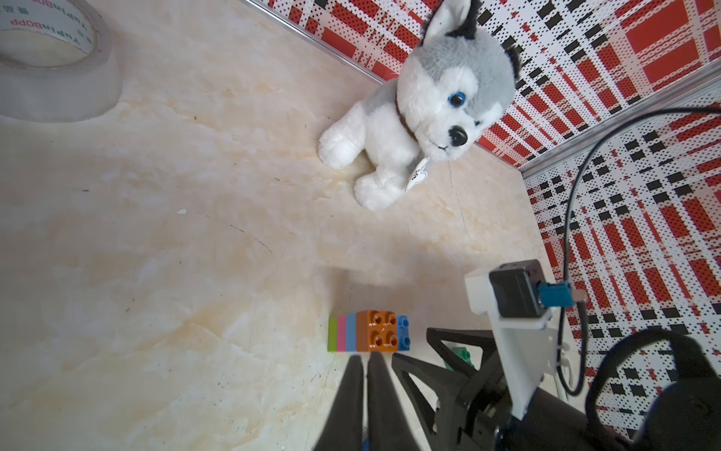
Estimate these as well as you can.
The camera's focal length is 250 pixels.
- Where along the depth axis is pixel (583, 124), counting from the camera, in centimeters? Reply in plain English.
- The distance from the camera to pixel (583, 124) is 66.7 centimeters.
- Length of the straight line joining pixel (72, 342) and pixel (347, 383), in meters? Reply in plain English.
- Straight-line distance, pixel (72, 342) to pixel (347, 383): 0.216 meters.
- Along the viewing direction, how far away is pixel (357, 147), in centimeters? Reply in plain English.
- Pixel (357, 147) appears at a camera distance of 33.7 centimeters.
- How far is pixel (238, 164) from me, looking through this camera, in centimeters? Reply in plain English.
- Pixel (238, 164) lies at roughly 27.8 centimeters from the camera.
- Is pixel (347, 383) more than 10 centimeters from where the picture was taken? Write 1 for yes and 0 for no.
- 0
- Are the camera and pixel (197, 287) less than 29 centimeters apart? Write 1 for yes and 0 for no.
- 1
